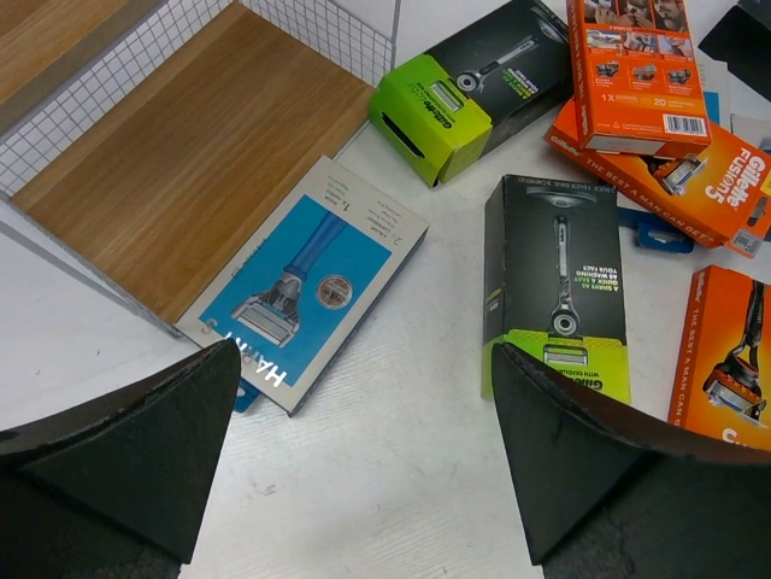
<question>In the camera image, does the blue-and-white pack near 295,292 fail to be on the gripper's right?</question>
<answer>Yes.</answer>
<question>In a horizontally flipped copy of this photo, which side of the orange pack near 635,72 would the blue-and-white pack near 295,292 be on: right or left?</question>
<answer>Right.</answer>
